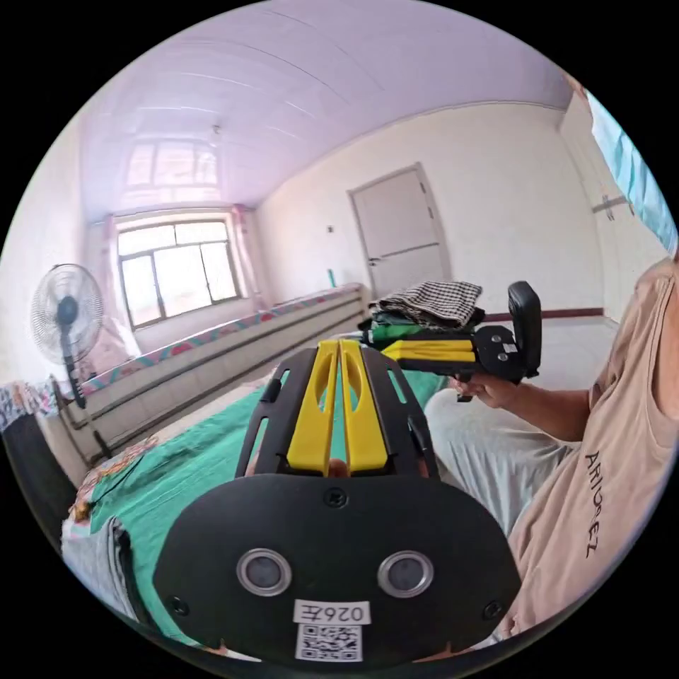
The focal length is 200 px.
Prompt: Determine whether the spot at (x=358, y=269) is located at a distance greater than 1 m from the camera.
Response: yes

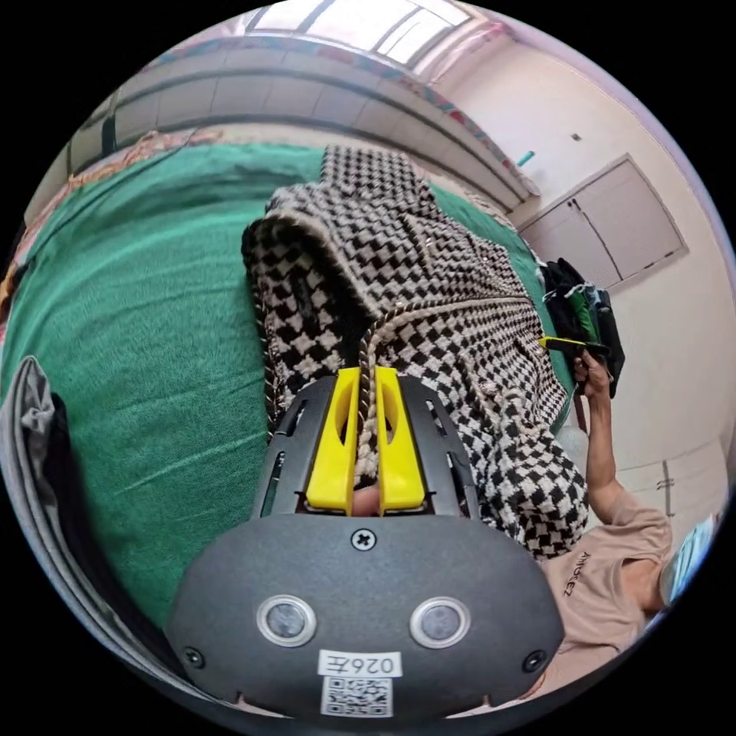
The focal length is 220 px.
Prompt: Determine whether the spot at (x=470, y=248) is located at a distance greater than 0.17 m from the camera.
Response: yes

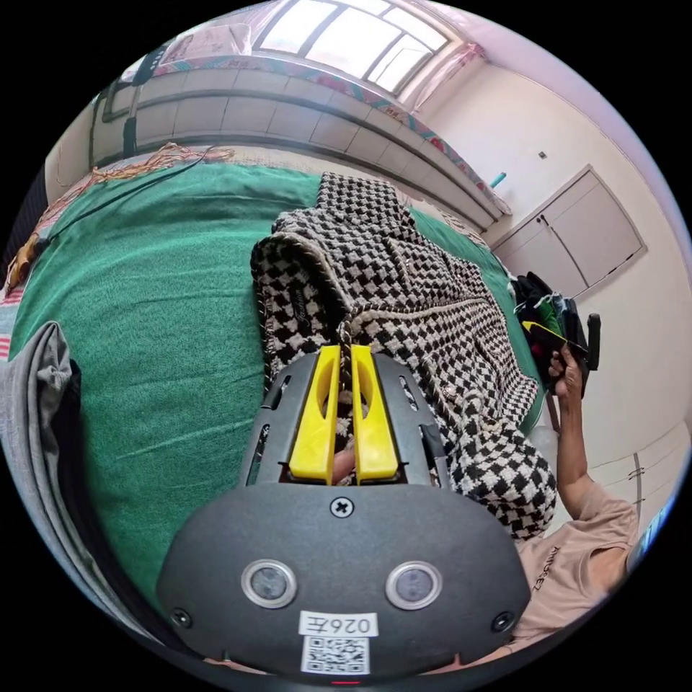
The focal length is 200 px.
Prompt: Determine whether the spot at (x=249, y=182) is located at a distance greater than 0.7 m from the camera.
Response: no

